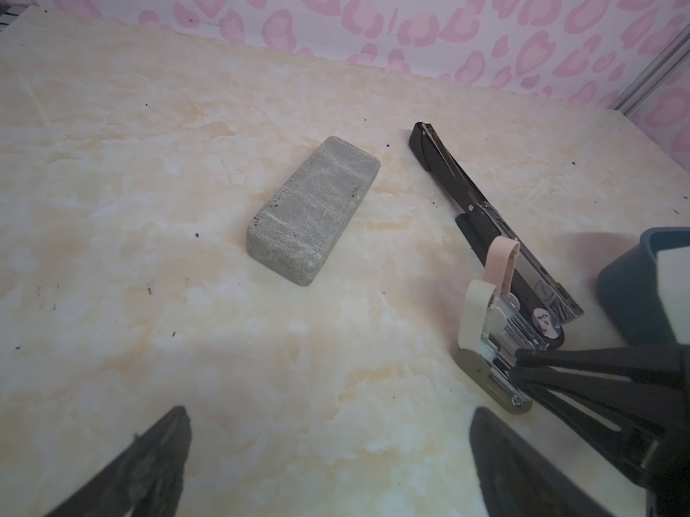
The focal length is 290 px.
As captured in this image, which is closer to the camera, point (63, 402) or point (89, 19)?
point (63, 402)

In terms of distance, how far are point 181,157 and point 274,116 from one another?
0.438 feet

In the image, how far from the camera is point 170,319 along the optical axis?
207mm

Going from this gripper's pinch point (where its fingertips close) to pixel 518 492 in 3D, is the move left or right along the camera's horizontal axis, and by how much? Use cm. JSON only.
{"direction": "right", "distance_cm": 5.0}

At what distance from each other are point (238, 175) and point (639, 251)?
404mm

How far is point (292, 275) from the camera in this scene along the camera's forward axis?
0.789 feet

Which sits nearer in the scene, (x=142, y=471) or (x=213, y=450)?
(x=142, y=471)

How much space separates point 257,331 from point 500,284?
0.203 m

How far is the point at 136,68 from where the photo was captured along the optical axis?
355 mm

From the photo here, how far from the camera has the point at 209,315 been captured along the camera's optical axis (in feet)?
0.710

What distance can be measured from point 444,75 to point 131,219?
0.610 metres

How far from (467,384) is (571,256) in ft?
0.770

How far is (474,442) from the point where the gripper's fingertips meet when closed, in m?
0.048

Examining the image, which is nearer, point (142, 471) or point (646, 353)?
point (142, 471)

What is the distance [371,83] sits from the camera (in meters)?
0.487

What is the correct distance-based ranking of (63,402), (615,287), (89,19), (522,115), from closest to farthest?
(63,402), (615,287), (89,19), (522,115)

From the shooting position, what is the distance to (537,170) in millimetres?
462

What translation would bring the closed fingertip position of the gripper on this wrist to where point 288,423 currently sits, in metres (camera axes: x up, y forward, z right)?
(-0.053, 0.099, -0.032)

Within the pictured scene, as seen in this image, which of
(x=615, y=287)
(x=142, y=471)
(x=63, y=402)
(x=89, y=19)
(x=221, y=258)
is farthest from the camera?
(x=89, y=19)

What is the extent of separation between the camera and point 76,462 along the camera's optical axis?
15.4 centimetres

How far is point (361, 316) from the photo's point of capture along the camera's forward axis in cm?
25.0

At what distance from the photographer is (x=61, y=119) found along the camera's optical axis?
0.280 metres

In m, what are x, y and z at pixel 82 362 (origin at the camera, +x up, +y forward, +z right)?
(-0.063, 0.178, -0.172)

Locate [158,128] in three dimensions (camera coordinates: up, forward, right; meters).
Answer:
(0.135, 0.307, -0.208)

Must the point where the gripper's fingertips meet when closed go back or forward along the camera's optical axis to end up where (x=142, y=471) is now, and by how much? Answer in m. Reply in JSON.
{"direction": "back", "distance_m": 0.025}

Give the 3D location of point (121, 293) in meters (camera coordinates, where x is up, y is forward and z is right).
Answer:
(-0.024, 0.207, -0.169)

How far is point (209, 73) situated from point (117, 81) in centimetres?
11.1
